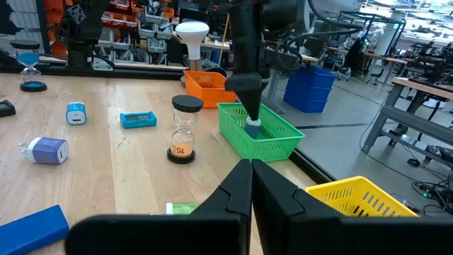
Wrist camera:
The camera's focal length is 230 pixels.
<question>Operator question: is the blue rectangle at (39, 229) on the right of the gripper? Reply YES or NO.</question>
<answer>NO</answer>
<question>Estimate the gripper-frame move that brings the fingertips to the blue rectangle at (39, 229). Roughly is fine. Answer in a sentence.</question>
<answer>It's 19 centimetres left, 11 centimetres down and 7 centimetres forward in the gripper's frame.</answer>
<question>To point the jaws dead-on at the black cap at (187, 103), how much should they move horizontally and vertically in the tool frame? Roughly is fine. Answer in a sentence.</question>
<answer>To line the gripper up with the black cap at (187, 103) in its own frame, it should move 7 centimetres left and 3 centimetres down.</answer>
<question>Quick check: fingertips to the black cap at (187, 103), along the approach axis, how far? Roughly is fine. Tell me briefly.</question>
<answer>Close to 23 centimetres.</answer>
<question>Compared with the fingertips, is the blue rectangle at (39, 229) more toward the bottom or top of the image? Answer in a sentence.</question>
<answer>The blue rectangle at (39, 229) is closer to the bottom edge than the fingertips.</answer>
